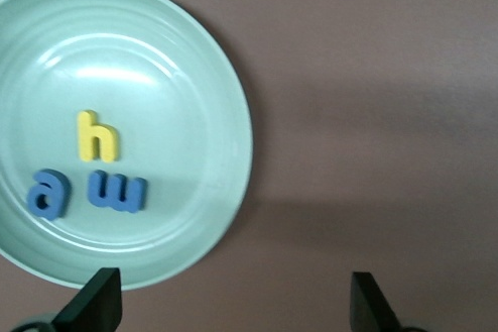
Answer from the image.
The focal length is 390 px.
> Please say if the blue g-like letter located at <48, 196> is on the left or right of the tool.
Left.
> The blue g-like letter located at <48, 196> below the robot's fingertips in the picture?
No.
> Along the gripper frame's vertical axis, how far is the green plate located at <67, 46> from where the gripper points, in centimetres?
11.6 cm up.
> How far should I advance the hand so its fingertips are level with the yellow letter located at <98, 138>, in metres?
0.102 m.
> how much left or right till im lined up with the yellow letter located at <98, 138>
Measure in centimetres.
9.9 cm left.
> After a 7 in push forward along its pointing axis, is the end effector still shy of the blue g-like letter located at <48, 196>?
No.
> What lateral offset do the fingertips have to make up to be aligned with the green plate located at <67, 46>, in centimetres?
11.6 cm left.
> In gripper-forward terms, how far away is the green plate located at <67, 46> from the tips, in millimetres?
98 mm.
